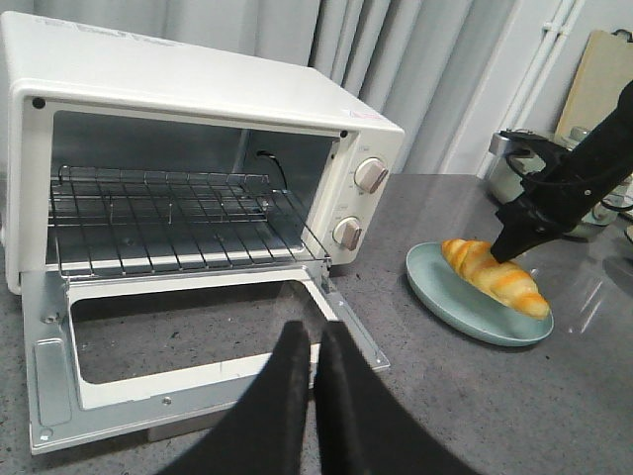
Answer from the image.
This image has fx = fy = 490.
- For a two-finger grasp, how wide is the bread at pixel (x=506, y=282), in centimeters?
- 4.6 centimeters
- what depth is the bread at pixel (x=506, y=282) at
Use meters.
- 0.584 meters
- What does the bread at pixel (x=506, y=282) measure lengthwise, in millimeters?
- 150 millimeters
